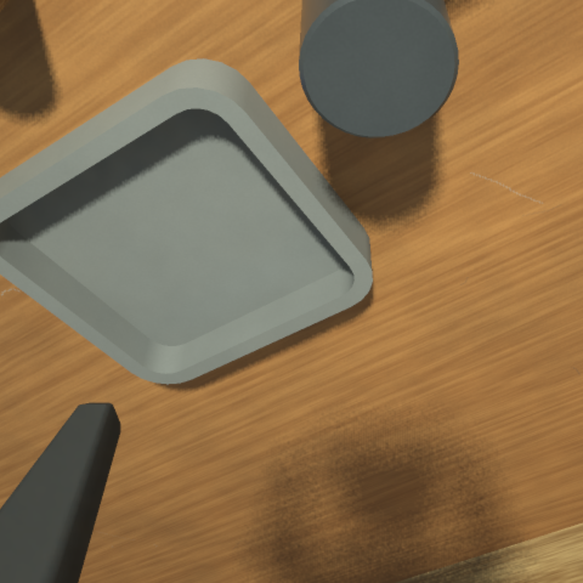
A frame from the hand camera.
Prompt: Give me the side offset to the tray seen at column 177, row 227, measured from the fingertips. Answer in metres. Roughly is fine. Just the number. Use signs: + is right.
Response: -0.07

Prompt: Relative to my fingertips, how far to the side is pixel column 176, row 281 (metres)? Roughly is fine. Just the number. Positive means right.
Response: -0.08

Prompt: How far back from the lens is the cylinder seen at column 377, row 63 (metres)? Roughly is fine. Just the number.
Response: 0.17

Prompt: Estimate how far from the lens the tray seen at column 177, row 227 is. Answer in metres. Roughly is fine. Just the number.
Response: 0.27

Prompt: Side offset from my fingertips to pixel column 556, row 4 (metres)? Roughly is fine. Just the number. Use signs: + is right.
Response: +0.06

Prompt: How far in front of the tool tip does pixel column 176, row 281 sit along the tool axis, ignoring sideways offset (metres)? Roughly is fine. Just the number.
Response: 0.15

